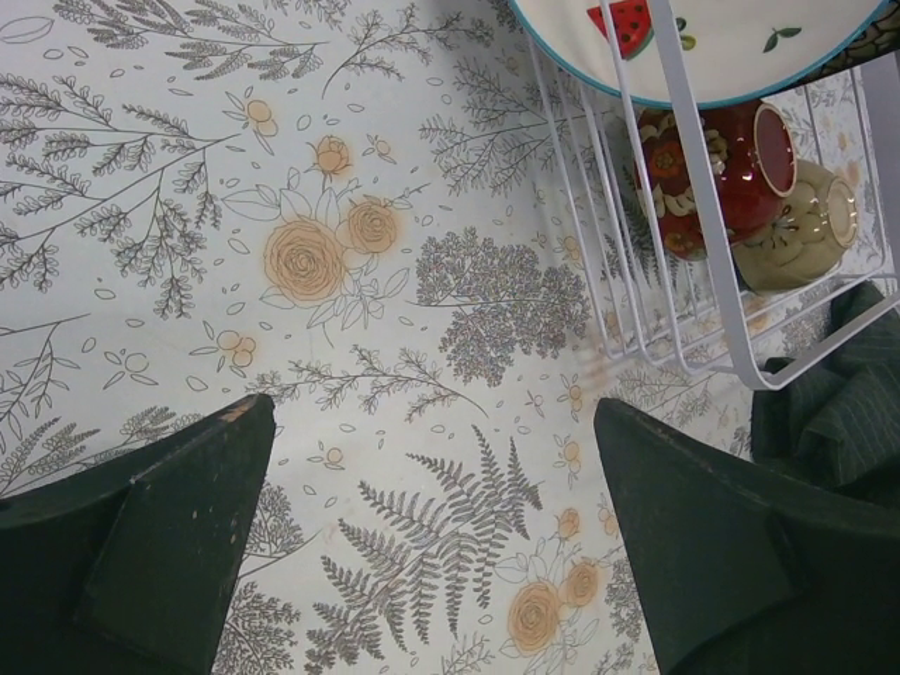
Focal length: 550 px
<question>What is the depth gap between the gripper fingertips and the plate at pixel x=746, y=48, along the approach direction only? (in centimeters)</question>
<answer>21 cm</answer>
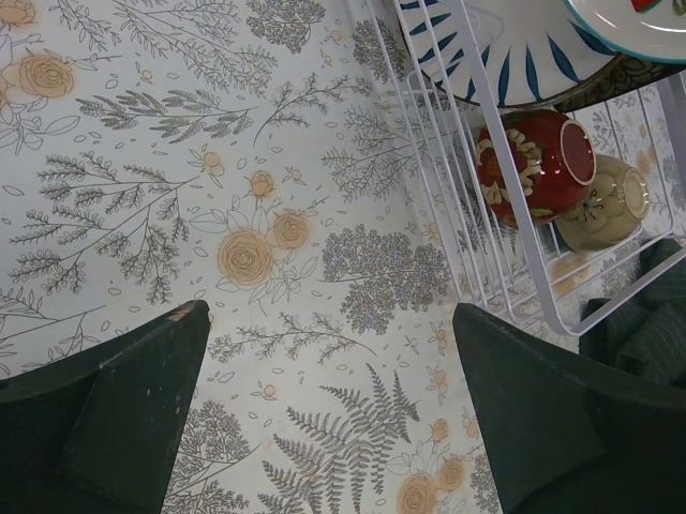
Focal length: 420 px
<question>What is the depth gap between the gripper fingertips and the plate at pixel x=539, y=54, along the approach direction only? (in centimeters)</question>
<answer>27 cm</answer>
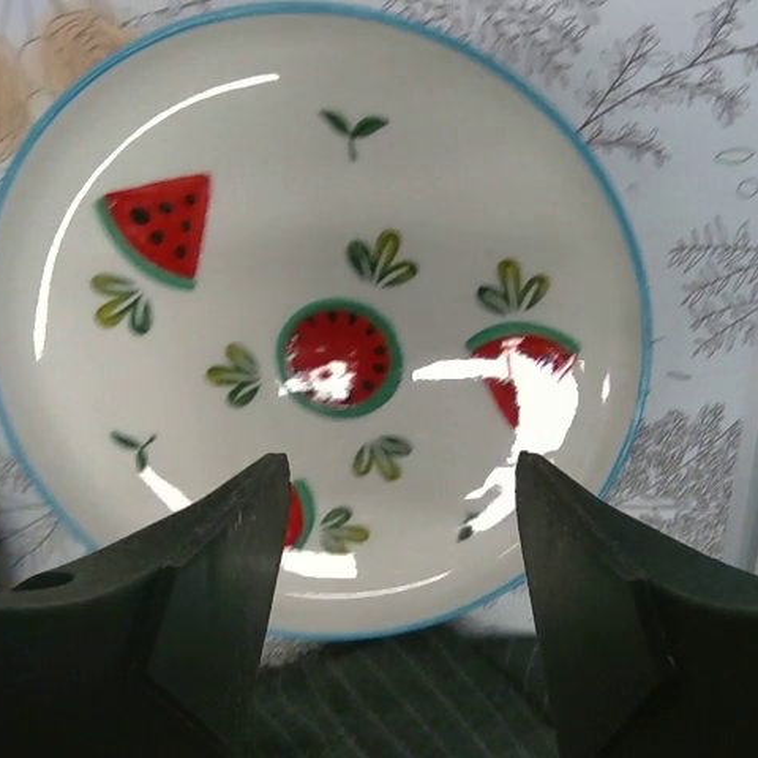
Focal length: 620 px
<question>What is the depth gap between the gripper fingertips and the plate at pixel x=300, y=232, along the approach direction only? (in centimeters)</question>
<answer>8 cm</answer>
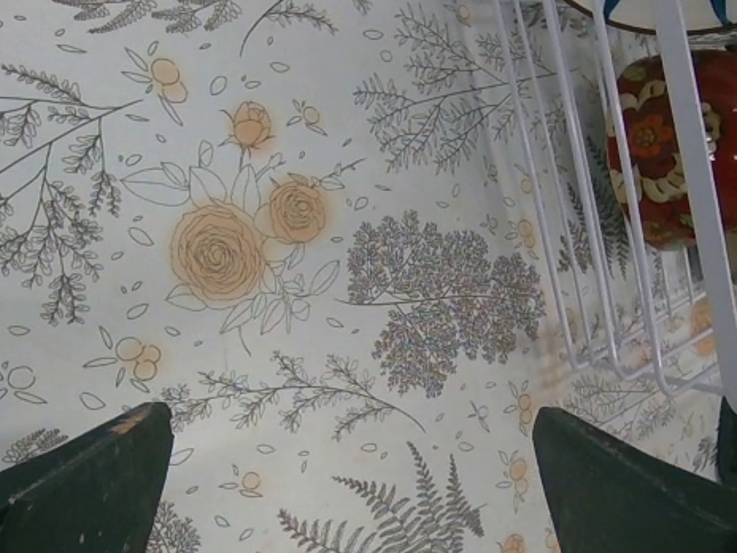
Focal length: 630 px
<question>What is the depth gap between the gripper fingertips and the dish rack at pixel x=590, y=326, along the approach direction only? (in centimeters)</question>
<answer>17 cm</answer>
